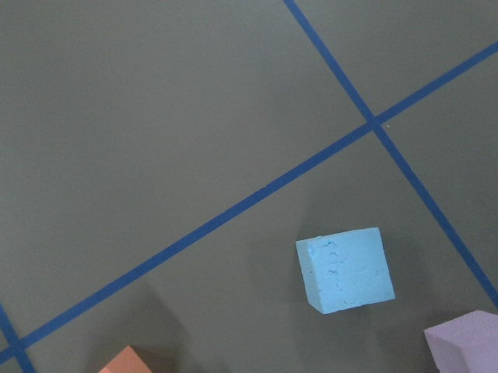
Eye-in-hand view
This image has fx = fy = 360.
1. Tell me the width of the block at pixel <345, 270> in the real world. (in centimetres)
It measures about 7.2 cm.
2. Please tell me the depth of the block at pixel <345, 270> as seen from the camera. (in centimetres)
About 28.8 cm.
